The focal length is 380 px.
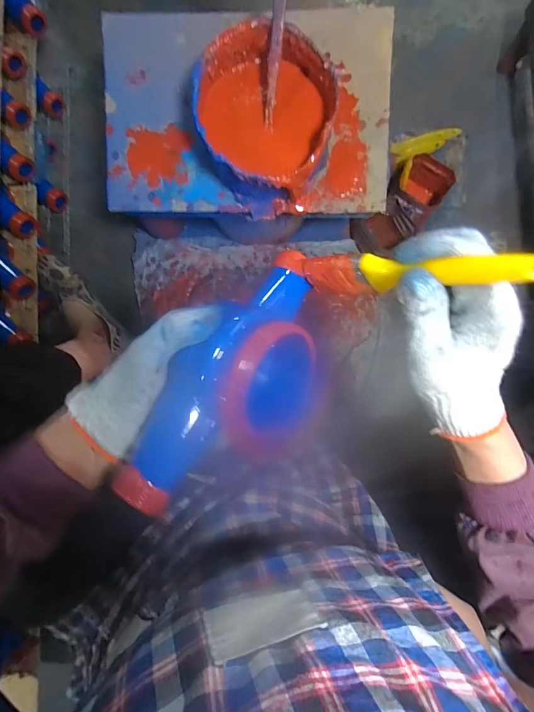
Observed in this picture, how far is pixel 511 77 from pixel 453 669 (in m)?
0.970

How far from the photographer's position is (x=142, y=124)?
503 mm

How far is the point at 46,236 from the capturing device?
0.752 meters

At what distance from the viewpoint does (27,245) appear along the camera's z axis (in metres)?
0.657

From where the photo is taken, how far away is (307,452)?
468mm

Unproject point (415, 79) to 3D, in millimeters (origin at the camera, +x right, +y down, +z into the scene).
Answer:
(305, -569, 775)

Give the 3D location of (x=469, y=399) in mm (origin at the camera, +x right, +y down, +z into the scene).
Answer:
(138, 29, 257)

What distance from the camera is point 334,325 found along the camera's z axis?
0.707m

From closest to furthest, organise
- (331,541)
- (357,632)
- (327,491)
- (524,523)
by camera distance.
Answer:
(357,632), (524,523), (331,541), (327,491)

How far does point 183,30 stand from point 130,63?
0.265 ft

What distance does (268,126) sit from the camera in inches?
17.99

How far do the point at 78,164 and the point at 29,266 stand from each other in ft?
0.835

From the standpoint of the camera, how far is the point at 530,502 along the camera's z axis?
10.49 inches

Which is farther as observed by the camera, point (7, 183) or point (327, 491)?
point (7, 183)

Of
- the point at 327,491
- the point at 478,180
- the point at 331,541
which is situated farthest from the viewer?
the point at 478,180

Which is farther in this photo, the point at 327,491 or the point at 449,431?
the point at 327,491

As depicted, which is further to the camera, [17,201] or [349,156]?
[17,201]

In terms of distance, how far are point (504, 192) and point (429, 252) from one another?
26.98 inches

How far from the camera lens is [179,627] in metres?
0.205

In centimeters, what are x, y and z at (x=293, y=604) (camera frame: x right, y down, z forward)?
(1.5, 13.9, 21.2)

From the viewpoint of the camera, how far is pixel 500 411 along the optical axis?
0.264m

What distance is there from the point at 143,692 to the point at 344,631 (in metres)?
0.098

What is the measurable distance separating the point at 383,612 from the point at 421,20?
3.361ft
